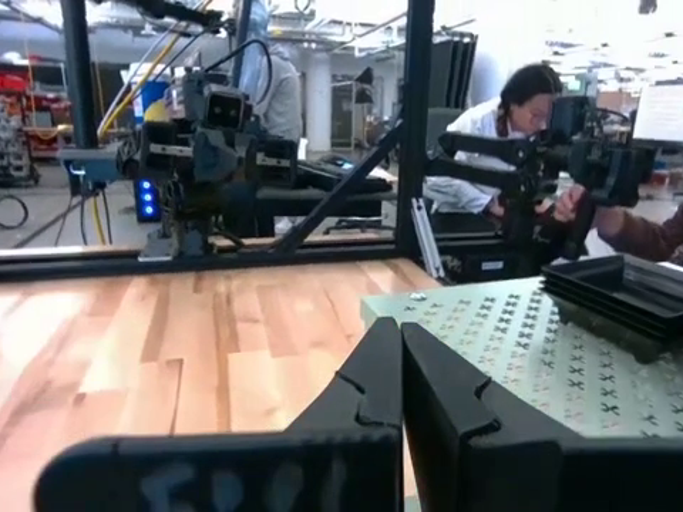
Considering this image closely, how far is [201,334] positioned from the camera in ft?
1.444

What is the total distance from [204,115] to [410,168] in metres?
0.329

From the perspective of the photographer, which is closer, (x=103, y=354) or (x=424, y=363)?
(x=424, y=363)

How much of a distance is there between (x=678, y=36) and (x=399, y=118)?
12.713 feet

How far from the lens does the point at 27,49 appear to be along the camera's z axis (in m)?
3.831

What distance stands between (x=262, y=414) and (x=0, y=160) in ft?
15.369

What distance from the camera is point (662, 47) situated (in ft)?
11.130

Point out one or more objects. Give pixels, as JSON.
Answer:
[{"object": "plates", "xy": [622, 290]}, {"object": "mat", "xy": [545, 371]}]

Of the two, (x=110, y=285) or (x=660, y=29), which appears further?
(x=660, y=29)

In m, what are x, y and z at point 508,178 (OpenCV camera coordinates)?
(0.314, -0.145, 0.850)

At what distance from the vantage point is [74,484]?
0.037 m

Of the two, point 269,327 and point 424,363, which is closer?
point 424,363

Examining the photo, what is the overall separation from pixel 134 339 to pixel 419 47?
21.52 inches

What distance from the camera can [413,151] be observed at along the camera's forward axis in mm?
727

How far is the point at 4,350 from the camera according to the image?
0.416 metres

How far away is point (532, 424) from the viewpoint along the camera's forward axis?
0.060 m

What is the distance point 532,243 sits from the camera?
0.890m

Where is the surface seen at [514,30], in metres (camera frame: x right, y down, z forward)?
(1.330, -1.732, 3.475)
